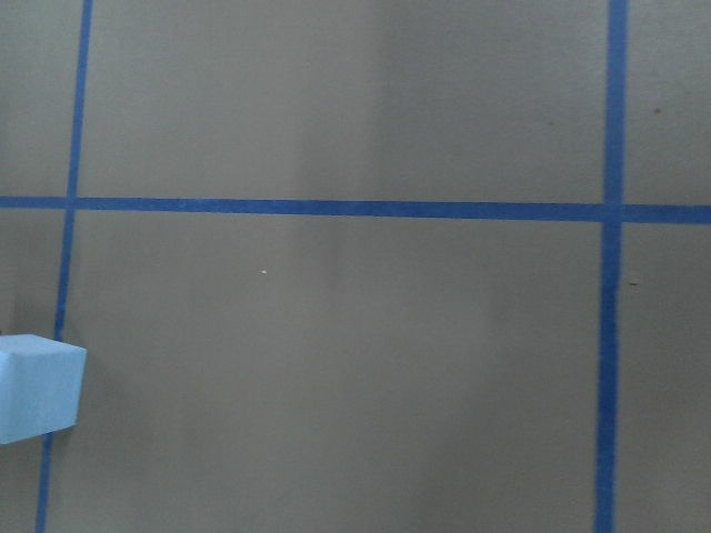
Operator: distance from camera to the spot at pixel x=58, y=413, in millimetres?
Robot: 379
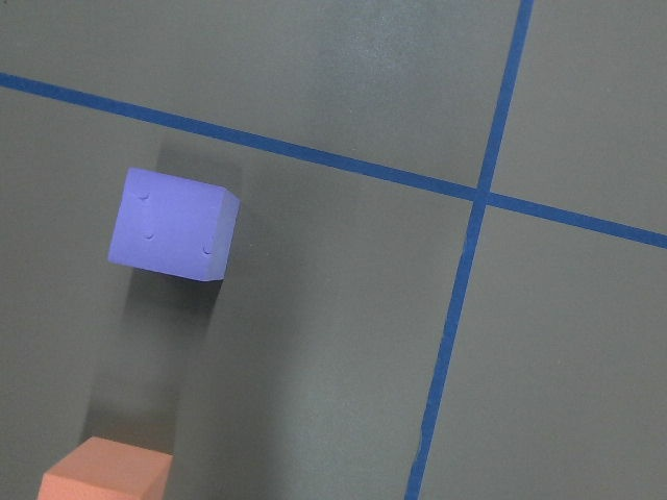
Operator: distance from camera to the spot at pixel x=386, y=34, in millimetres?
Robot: 366
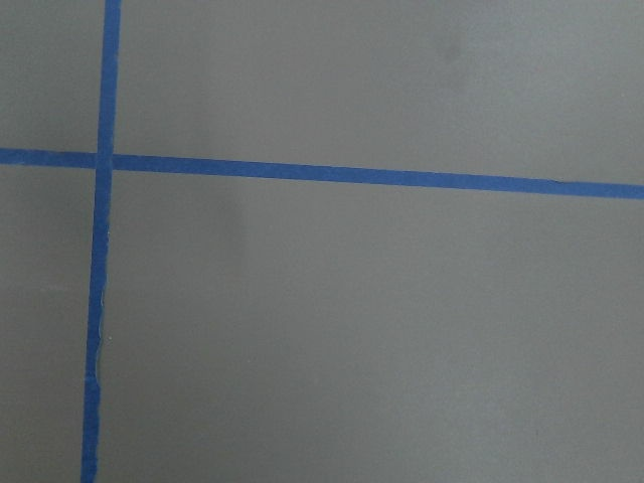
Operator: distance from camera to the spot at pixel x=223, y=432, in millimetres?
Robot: 304
